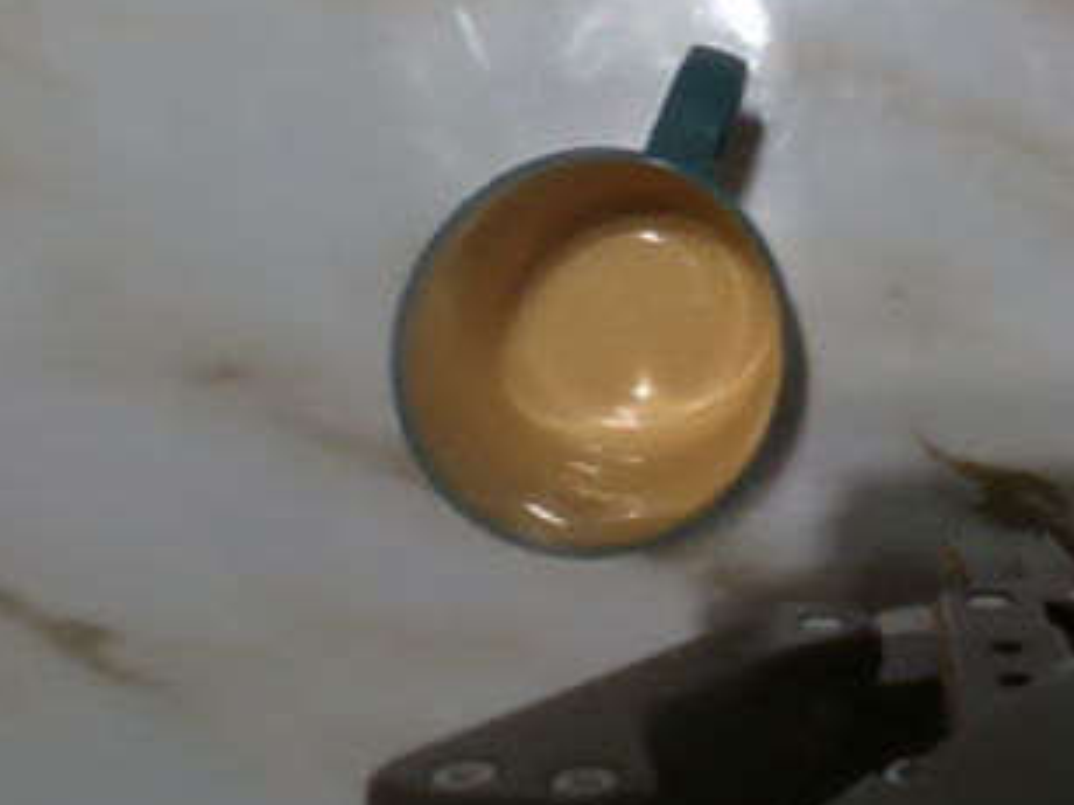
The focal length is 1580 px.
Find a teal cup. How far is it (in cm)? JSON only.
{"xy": [599, 355], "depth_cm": 42.3}
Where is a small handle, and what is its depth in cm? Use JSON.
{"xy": [701, 106], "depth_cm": 33.6}
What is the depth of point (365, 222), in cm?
42.6
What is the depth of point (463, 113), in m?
0.426
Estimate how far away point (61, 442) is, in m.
0.428
